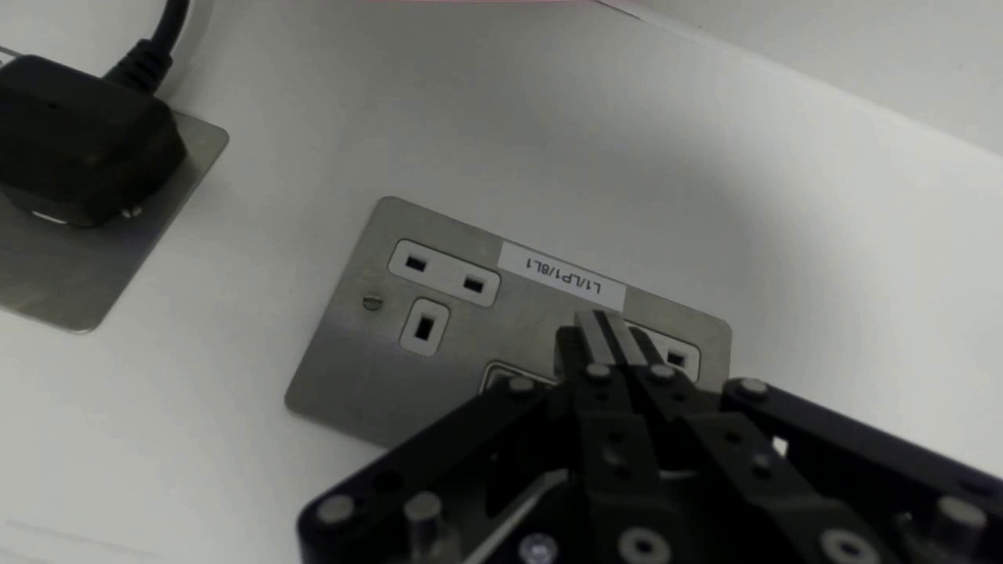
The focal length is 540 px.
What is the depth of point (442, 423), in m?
0.106
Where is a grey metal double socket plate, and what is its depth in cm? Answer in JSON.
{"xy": [371, 388], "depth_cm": 17.2}
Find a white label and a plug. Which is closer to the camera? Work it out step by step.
White label: pixel (569, 279), depth ≈ 20.6 cm
Plug: pixel (92, 146), depth ≈ 16.0 cm
Compare the depths: 16.0 < 20.6
Answer: plug
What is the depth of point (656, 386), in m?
0.121
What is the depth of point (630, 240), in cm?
22.0
